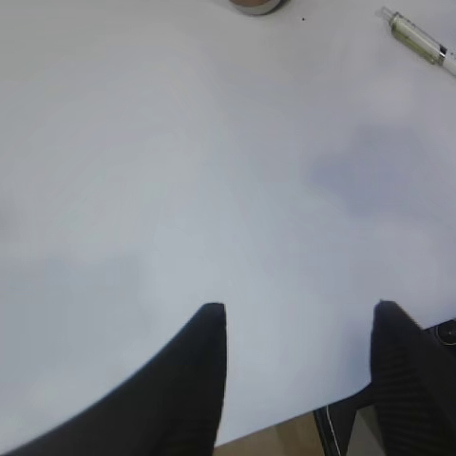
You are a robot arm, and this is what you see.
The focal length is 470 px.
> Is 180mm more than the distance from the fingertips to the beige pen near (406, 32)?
No.
